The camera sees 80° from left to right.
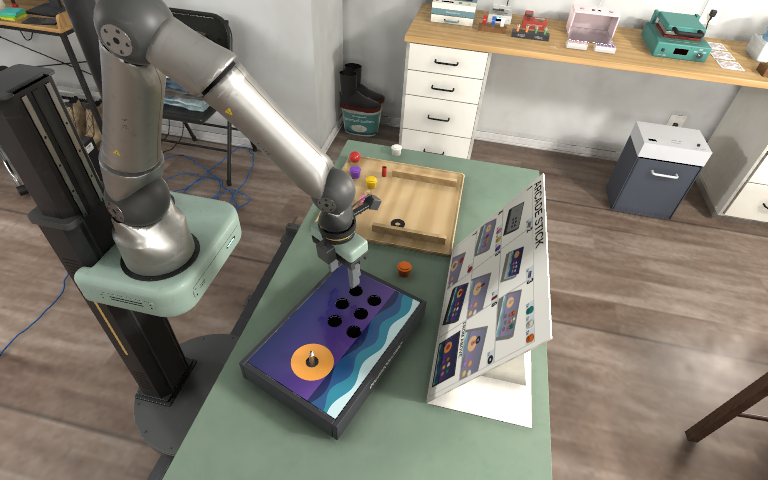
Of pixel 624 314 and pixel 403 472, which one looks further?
pixel 624 314

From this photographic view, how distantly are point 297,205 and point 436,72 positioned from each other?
1006 mm

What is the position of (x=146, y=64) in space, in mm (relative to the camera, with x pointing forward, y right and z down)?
(645, -334, -247)

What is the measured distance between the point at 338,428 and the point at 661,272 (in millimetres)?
2083

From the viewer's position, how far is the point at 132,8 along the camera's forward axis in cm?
58.5

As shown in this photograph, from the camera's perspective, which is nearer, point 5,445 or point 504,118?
point 5,445

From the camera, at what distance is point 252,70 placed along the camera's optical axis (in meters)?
2.543

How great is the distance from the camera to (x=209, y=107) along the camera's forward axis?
91.77 inches

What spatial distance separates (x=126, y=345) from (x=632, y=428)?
1699mm

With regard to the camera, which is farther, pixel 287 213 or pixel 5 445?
pixel 287 213

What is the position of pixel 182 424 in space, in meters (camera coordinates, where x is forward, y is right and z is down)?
(1.362, -0.599, 0.548)

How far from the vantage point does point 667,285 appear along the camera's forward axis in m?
2.198

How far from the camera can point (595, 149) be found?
2962 mm

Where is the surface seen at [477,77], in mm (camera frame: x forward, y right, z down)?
(2291, 467, -812)

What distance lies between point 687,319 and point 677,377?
0.346m

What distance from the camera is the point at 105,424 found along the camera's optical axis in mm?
1590

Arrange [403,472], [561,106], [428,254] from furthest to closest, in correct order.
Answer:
[561,106] → [428,254] → [403,472]

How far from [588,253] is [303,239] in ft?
5.627

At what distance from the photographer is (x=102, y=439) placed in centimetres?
155.3

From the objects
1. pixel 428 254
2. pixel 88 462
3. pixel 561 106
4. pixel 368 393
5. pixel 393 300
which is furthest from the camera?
pixel 561 106

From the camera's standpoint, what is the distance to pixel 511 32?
2.331 m

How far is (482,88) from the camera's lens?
234.0 centimetres

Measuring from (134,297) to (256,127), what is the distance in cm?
52.7
